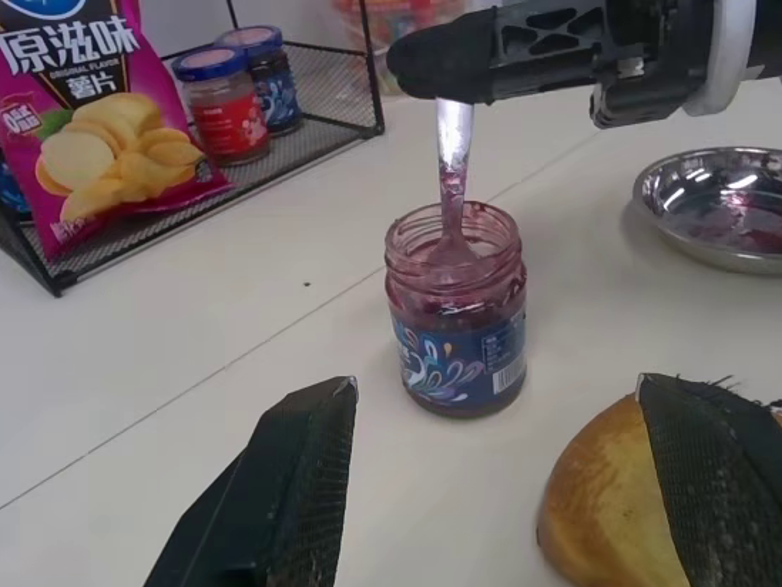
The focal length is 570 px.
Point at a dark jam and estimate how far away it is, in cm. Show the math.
Pixel: (457, 314)
Endpoints: (391, 309), (524, 309)
Span in pixels = 524 - 391 = 133 px
Actual span ≈ 5.2 cm
Depth = focal length × actual span / span in pixels = 570 × 5.2 / 133 = 22.3 cm
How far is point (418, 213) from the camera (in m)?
0.222
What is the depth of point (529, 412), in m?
0.246
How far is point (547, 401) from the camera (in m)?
0.250
